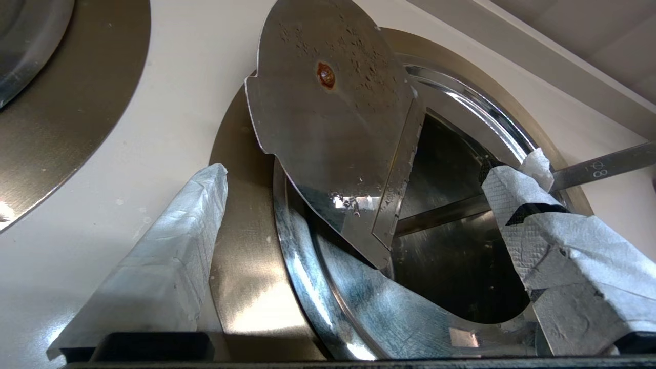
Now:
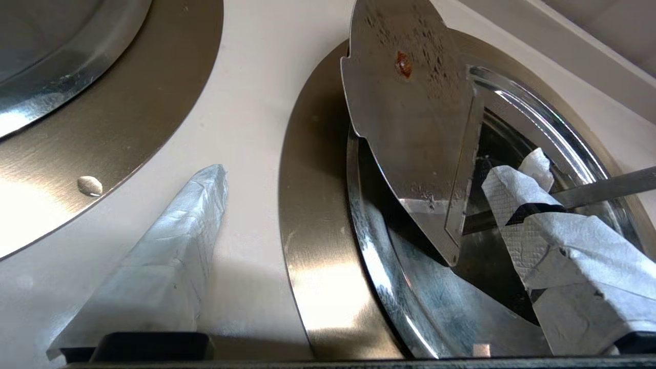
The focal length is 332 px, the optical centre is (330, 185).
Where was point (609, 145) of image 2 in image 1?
[555, 138]
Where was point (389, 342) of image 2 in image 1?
[313, 344]
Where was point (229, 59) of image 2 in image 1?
[156, 75]
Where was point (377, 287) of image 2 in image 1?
[299, 293]
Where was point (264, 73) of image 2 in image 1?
[193, 86]
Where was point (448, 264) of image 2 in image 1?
[375, 267]
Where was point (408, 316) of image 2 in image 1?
[332, 319]
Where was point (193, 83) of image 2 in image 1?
[117, 101]
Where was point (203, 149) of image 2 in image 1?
[126, 167]
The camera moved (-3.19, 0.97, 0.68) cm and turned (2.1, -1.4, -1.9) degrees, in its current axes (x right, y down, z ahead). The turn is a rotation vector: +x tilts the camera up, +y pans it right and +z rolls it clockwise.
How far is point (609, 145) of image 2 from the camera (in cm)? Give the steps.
Match in image 1: (555, 138)
Lens distortion: small
Corrected for the turn = (555, 138) rotated by (-2.1, 1.4, 1.9) degrees = (567, 157)
Shift in x = 567 − 609 = -42 px
Pixels from centre = 567 − 330 = 237 px
Depth = (focal length × move right − pixels from centre × move ahead) ÷ shift = (332 × (-3.19) − 237 × 0.68) ÷ (-42) = (-1059.08 − 161.16) ÷ (-42) = -1220.24 ÷ (-42) = 29.1 cm
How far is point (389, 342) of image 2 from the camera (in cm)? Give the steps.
Match in image 1: (313, 344)
Lens distortion: small
Corrected for the turn = (313, 344) rotated by (-2.1, 1.4, 1.9) degrees = (315, 359)
Shift in x = 315 − 389 = -74 px
Pixels from centre = 315 − 330 = -15 px
Depth = (focal length × move right − pixels from centre × move ahead) ÷ shift = (332 × (-3.19) − (-15) × 0.68) ÷ (-74) = (-1059.08 − (-10.2)) ÷ (-74) = -1048.88 ÷ (-74) = 14.2 cm
